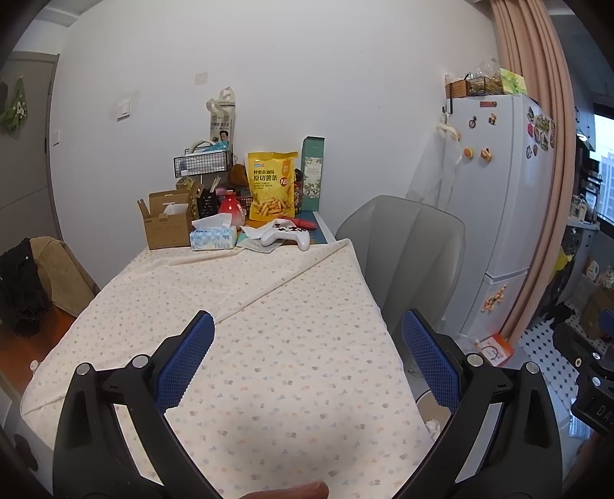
> Along the viewing direction, how far away is the crumpled paper at (255, 234)?
77.6 cm
> What distance is the controller at (286, 236) from the camera at?
73.6 cm
> Compute the depth of the surface at (141, 233) in camera coordinates.
111.9 cm
> Camera distance of the surface at (466, 308)?
100.9 cm
> Say the depth of the surface at (349, 172).
114.7 cm
> At what distance from the camera does the surface at (255, 111) appear?
97.6 cm
